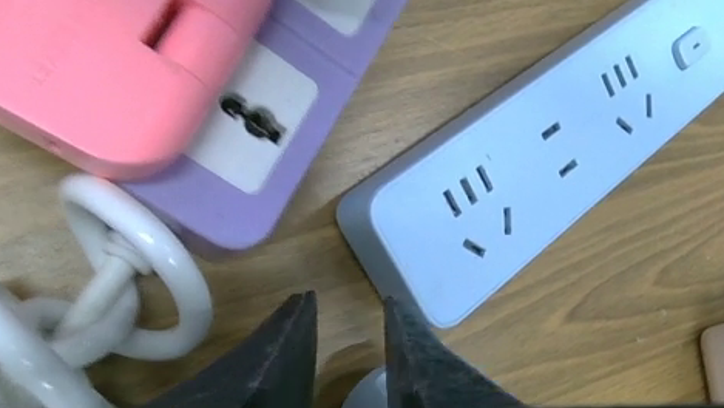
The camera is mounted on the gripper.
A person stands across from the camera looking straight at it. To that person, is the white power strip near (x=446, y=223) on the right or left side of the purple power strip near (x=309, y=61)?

Left

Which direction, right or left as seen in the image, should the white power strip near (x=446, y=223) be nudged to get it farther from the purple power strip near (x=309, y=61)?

Right

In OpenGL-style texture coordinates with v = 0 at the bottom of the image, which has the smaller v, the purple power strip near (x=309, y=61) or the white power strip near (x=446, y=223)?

The white power strip

